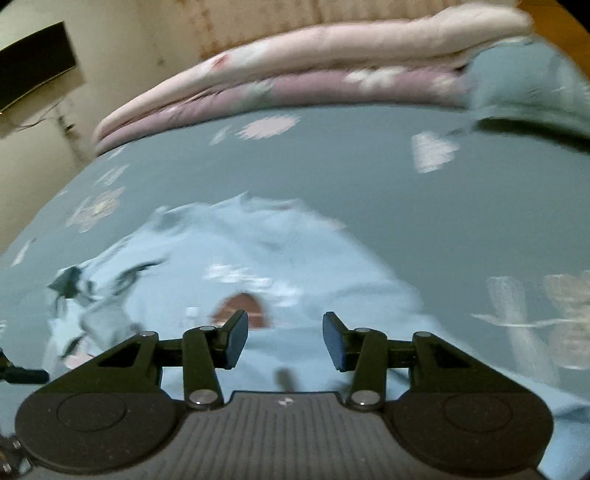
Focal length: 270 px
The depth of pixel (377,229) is 30.8 cm.
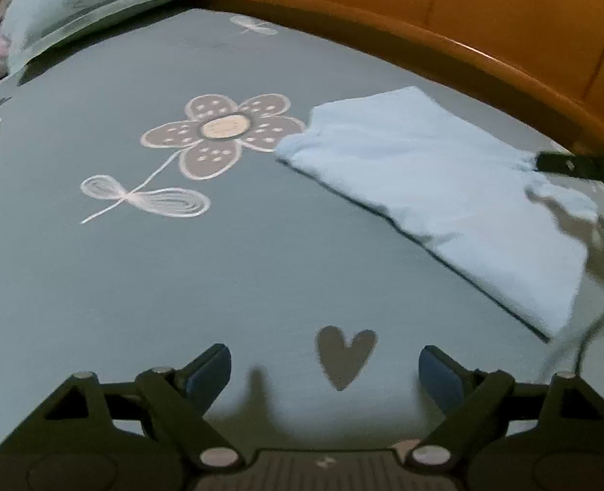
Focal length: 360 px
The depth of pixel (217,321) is 20.9 cm.
